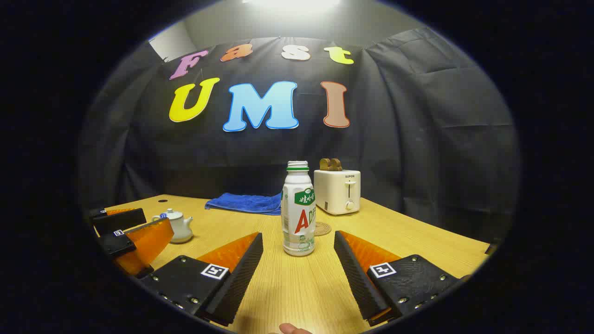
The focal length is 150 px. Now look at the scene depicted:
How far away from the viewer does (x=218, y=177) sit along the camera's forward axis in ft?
2.078

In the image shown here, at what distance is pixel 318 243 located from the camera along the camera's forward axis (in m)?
0.292

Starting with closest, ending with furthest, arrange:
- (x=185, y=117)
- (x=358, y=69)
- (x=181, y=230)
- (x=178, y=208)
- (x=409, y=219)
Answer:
(x=181, y=230)
(x=409, y=219)
(x=178, y=208)
(x=185, y=117)
(x=358, y=69)

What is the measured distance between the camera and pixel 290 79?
0.635 m

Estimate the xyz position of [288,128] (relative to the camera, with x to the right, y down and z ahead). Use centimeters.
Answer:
(-4.4, -21.8, 64.2)

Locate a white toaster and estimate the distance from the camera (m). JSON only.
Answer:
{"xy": [337, 189], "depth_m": 0.454}

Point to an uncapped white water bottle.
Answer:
(298, 213)

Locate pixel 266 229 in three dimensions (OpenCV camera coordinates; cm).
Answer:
(-8.5, 17.9, 36.1)

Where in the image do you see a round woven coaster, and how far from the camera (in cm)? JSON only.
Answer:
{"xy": [322, 228], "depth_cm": 36.8}

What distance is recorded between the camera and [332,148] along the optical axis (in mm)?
697

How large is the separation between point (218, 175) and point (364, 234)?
2.126 feet

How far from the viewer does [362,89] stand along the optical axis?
698 millimetres

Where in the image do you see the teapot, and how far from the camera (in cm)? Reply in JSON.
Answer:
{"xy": [178, 225], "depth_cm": 21.5}

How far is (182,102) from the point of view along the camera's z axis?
0.561m

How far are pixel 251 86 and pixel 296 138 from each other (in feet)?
1.273

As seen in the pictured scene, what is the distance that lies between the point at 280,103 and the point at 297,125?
5.76 inches

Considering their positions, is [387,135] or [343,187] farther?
[387,135]

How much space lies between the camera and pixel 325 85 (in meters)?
0.669

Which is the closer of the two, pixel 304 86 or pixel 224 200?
pixel 224 200

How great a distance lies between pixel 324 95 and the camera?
0.669 meters

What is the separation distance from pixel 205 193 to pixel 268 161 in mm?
380
